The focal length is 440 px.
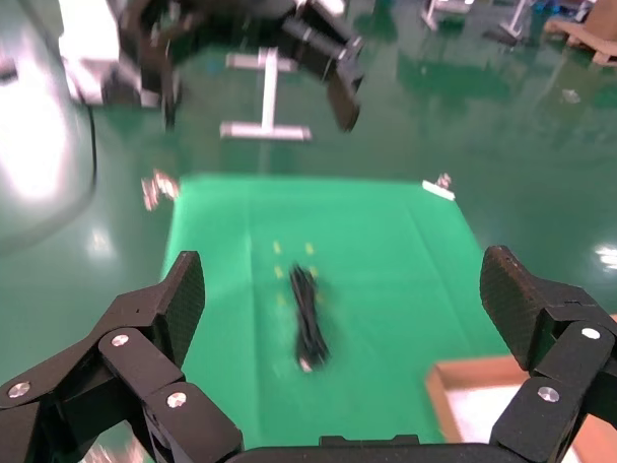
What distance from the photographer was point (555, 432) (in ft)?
0.234

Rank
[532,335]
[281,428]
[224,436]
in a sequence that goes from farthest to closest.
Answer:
[281,428] > [532,335] > [224,436]

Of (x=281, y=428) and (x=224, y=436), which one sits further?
(x=281, y=428)

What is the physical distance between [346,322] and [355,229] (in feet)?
0.705

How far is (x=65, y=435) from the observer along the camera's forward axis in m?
0.091

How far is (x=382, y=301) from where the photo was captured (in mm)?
712

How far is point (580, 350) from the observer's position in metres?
0.091

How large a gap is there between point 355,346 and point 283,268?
0.179 m

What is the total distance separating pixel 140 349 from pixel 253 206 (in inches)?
29.63

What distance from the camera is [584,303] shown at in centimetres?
11.2

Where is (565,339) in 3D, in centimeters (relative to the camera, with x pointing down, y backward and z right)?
(2.4, -9.5, 5.6)

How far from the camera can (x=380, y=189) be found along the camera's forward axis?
3.080ft

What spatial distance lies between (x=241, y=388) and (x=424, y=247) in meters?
0.433

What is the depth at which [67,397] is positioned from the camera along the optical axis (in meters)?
0.090

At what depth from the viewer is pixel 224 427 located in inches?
2.94

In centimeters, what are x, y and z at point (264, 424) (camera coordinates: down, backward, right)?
(23.9, -54.2, -5.4)

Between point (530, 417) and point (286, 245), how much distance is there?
0.707 meters

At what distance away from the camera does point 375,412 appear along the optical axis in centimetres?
57.0

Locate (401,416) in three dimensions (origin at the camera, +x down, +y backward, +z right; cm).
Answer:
(24.2, -57.2, 12.1)

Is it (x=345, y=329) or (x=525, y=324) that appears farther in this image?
(x=345, y=329)

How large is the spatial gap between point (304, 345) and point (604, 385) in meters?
0.560

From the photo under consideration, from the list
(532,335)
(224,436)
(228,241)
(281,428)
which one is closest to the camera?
(224,436)
